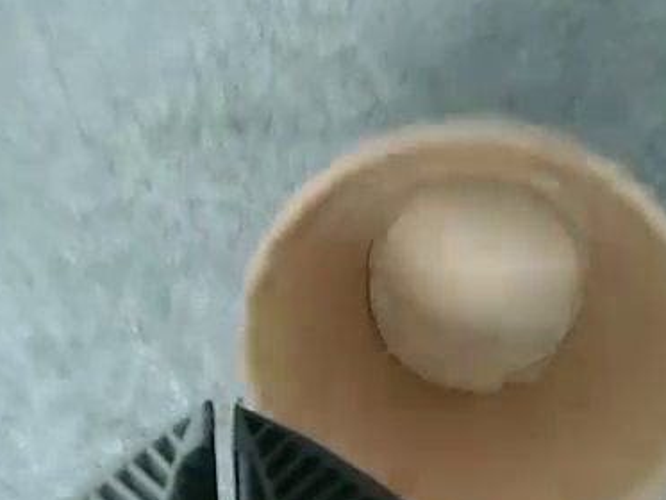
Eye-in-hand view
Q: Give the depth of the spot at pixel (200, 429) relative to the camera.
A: 0.121 metres.
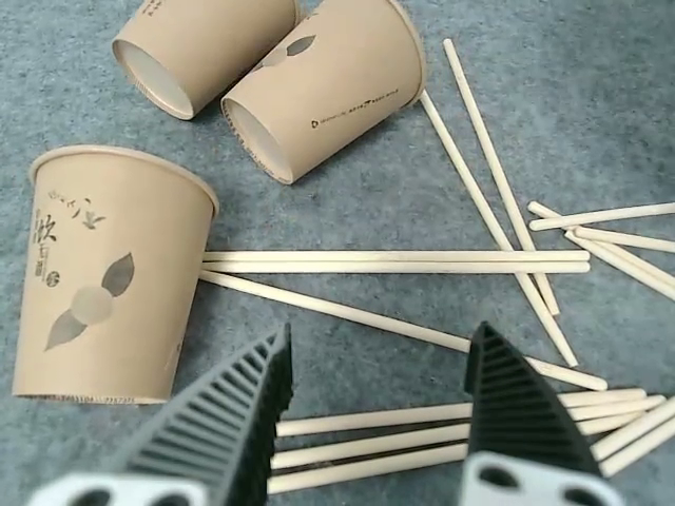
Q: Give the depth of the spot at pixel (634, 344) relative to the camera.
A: 0.208 metres.
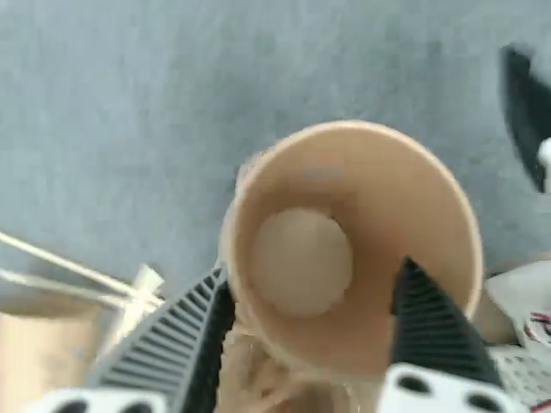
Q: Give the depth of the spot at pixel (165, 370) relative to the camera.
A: 0.084 metres.
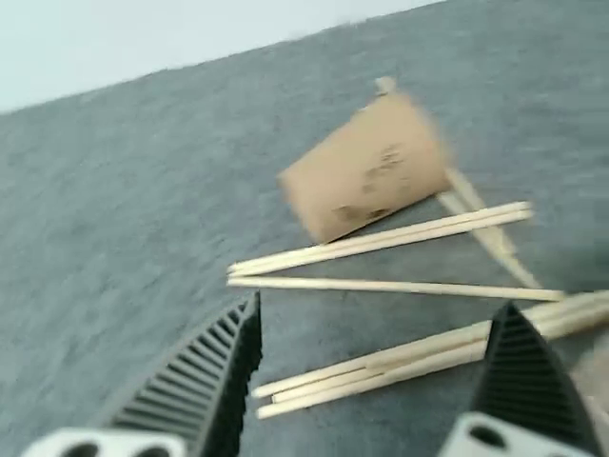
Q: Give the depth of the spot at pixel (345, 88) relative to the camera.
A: 0.351 metres.
